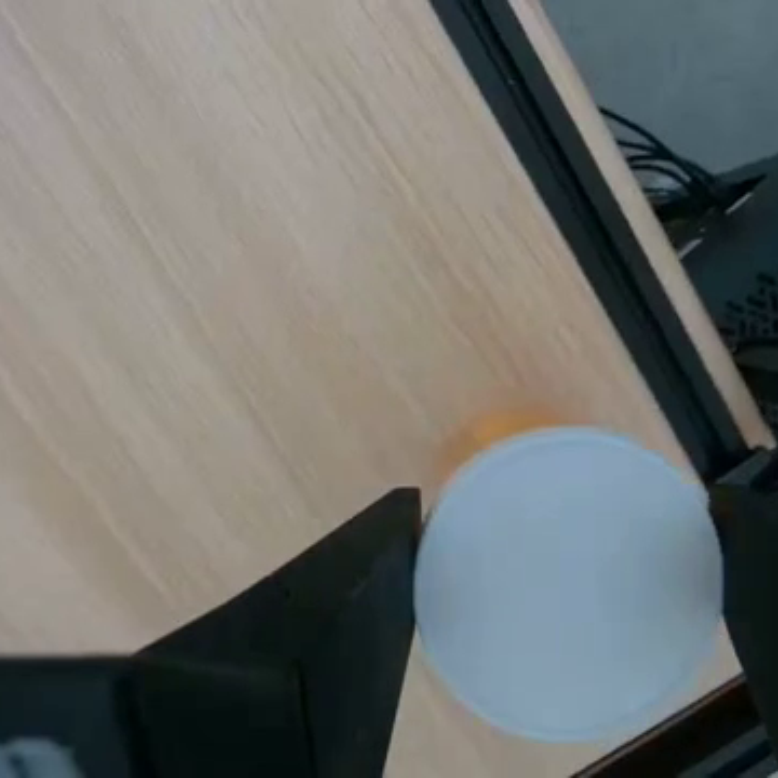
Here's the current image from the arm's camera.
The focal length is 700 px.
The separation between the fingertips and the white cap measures 13 millimetres.
